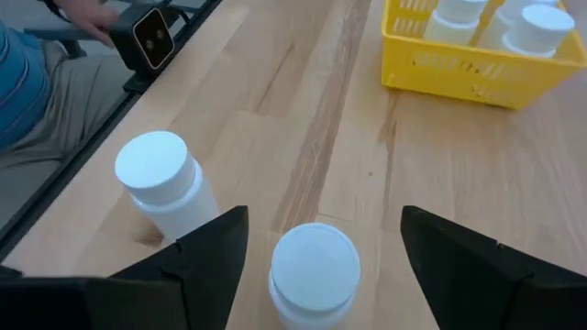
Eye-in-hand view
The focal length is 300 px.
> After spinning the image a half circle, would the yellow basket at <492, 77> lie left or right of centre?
Left
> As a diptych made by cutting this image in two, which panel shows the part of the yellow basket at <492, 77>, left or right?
Right
